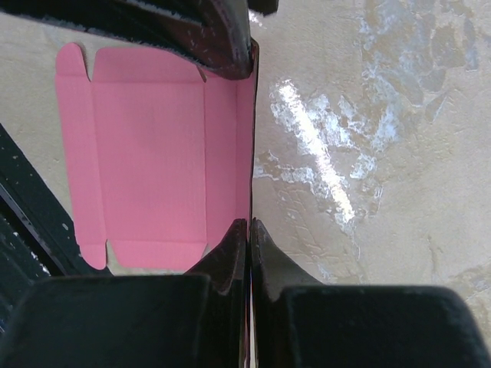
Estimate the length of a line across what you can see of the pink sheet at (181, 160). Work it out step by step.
Real size ≈ 13.6 cm
Endpoints: (65, 155), (251, 163)
Size in the image = √((251 - 65)² + (163 - 155)²) = 186 px
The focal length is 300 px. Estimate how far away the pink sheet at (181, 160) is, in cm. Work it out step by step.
Depth = focal length · real size / size in the image = 300 · 13.6 / 186 = 21.9 cm
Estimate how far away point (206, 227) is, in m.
0.230
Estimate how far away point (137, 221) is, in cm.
22.9
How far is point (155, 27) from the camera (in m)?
0.088
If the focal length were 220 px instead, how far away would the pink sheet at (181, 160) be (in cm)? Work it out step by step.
Depth = focal length · real size / size in the image = 220 · 13.6 / 186 = 16.1 cm
